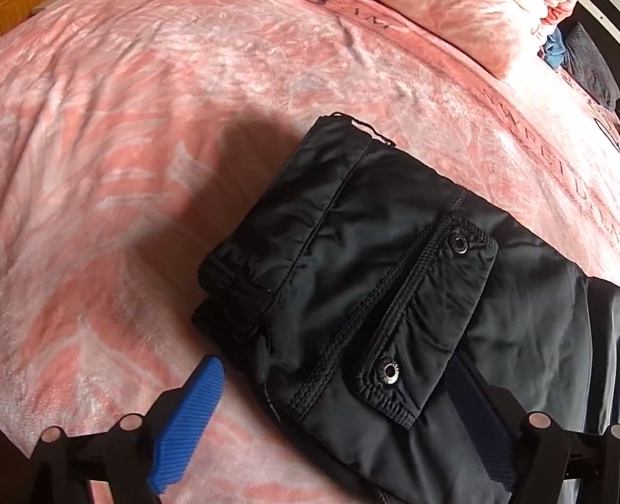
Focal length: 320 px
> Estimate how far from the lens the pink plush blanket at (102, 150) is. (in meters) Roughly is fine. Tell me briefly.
The z-distance from the camera to the pink plush blanket at (102, 150) is 0.18m.
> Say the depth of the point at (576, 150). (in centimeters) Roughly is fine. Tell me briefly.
The point at (576, 150) sits 46cm from the camera.
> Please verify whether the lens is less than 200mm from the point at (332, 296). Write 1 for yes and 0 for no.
1
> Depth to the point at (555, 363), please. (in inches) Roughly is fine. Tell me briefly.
From the lens, the point at (555, 363) is about 6in away.
